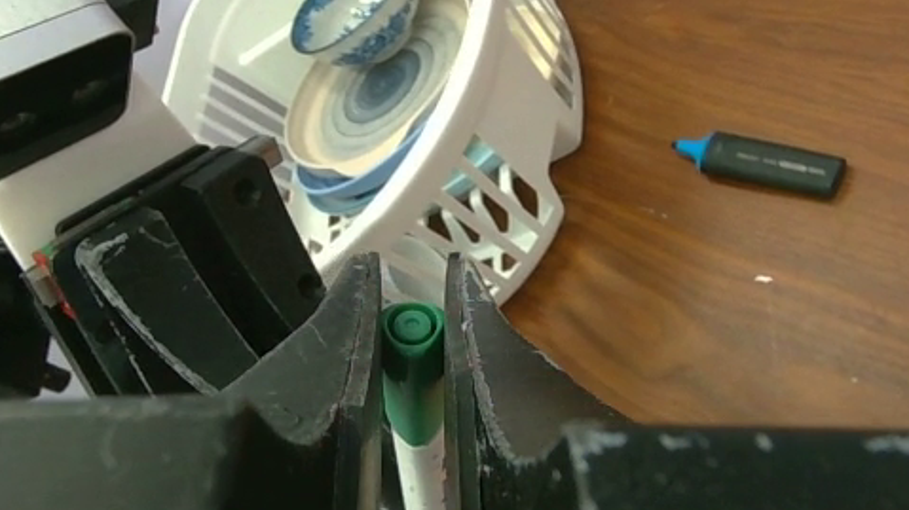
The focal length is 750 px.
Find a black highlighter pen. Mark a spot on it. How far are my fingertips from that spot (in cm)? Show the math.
Where the fingertips would meet: pixel (414, 276), depth ≈ 14.9 cm
Black highlighter pen: pixel (729, 156), depth ≈ 42.2 cm
Forward = object depth - fingertip depth = 42.2 - 14.9 = 27.3 cm
Right of the fingertips ≈ 17.6 cm
Down from the fingertips ≈ -3.5 cm
Total distance = √(forward² + right² + down²) = √(27.3² + 17.6² + (-3.5)²) = 32.7 cm
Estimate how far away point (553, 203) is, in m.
0.473
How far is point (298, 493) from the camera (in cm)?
4.6
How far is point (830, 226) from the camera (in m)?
0.383
